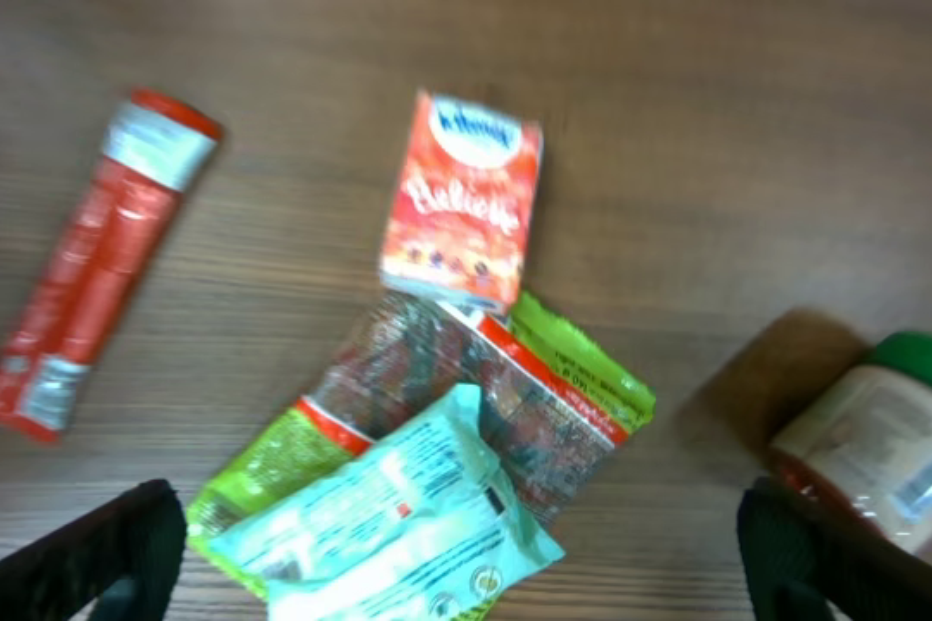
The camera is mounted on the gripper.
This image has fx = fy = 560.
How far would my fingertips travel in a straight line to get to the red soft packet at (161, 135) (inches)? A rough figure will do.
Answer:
Around 8 inches to the red soft packet at (161, 135).
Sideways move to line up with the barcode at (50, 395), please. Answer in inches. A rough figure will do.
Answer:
7 inches to the left, approximately.
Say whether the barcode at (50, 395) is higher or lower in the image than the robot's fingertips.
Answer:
In the image, the barcode at (50, 395) appears higher than the robot's fingertips.
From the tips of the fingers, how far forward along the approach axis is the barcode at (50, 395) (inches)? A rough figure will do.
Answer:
5 inches or so.
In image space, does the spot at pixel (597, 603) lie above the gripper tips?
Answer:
No.
